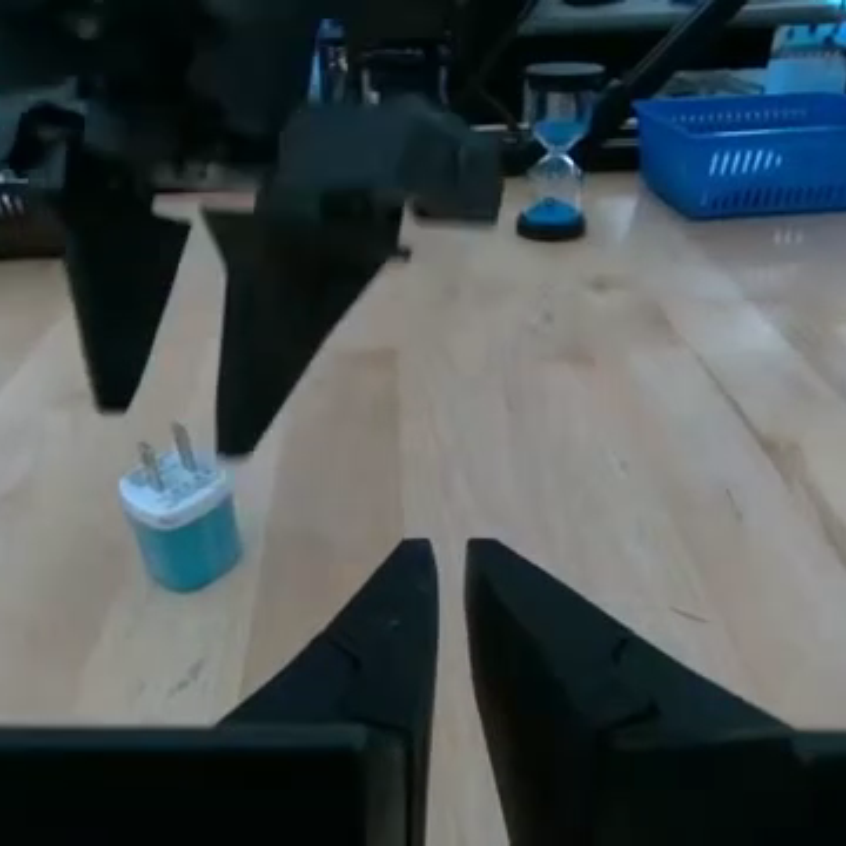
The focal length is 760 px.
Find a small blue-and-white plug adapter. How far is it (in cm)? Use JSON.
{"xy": [175, 489], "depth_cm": 23.4}
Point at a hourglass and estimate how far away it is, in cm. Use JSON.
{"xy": [562, 83], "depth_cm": 44.4}
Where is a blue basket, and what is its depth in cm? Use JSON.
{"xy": [776, 153], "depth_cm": 47.4}
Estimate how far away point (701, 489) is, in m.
0.274
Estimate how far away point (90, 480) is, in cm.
29.8
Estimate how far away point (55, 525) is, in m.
0.275
